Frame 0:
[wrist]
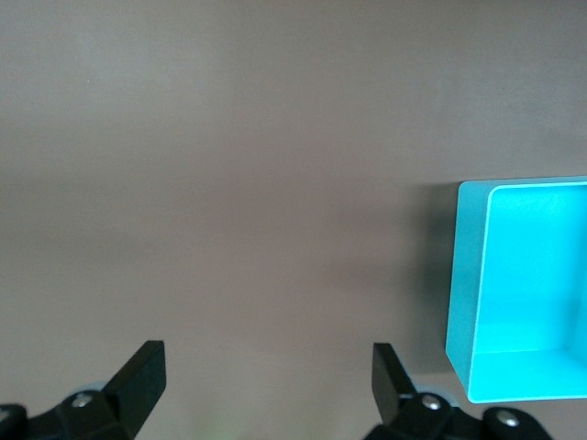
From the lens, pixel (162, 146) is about 508 millimetres away.
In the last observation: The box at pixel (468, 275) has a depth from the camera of 504 millimetres.
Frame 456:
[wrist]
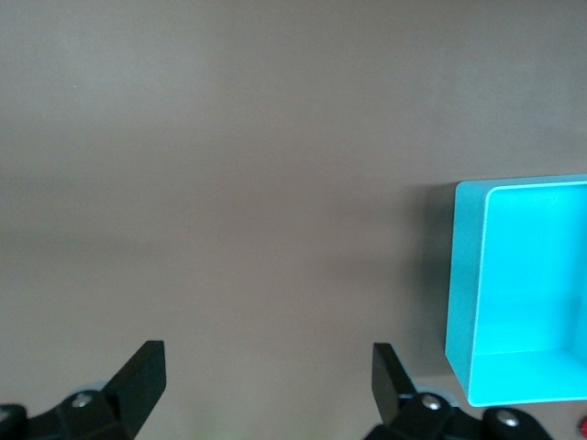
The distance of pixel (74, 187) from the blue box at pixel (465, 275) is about 573 millimetres.
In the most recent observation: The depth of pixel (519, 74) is 484 millimetres.
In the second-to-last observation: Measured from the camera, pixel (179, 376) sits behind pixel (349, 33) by 134 millimetres.
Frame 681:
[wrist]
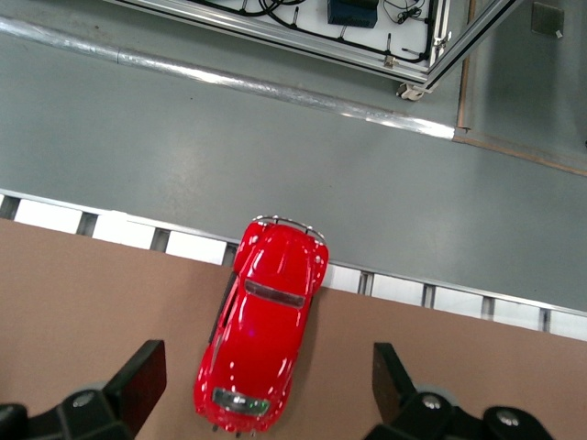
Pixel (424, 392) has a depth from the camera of 110 millimetres.
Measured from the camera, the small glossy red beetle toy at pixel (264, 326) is 163 millimetres away.
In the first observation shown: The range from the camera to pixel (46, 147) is 505 millimetres.
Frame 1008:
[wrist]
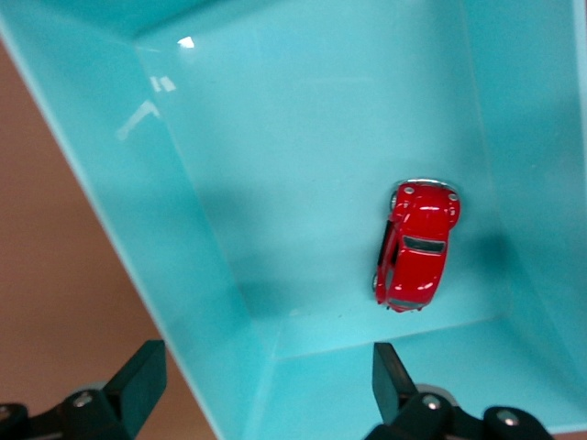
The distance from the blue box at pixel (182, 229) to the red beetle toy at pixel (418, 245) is 169 millimetres.
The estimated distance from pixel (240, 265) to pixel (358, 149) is 138 millimetres.
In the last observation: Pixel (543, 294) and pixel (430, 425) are 184 millimetres apart.
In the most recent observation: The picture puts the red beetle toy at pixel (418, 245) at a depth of 248 millimetres.
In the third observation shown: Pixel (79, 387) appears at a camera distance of 177 millimetres.
